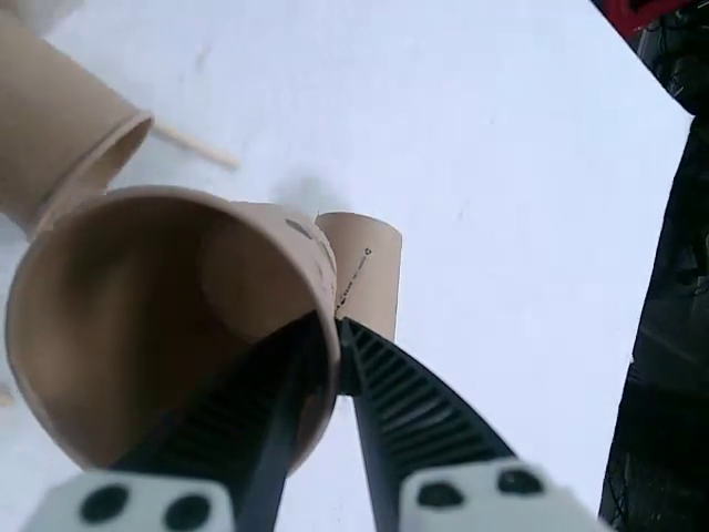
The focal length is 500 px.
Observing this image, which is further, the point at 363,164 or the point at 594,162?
the point at 594,162

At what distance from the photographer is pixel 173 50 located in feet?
0.880

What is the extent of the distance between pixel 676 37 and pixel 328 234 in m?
1.884

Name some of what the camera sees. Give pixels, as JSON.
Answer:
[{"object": "paper cup", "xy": [154, 320]}]

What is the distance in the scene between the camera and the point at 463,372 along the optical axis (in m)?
0.366

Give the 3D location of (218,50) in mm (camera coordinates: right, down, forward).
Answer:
(-81, -121, 281)

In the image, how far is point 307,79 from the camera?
1.008ft

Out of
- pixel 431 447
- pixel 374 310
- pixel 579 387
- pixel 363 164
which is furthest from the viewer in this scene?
pixel 579 387

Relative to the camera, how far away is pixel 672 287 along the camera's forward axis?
168.6cm

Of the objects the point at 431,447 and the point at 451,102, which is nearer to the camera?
the point at 431,447

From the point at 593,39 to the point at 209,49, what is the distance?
341mm

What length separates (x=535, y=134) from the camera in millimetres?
406

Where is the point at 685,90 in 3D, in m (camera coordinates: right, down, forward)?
(1.070, -0.588, 1.667)

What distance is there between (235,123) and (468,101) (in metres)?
0.178

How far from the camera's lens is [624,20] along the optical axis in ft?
4.848

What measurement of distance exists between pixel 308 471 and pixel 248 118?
0.212 meters

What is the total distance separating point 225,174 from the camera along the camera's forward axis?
281 millimetres

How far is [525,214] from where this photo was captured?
0.400 metres
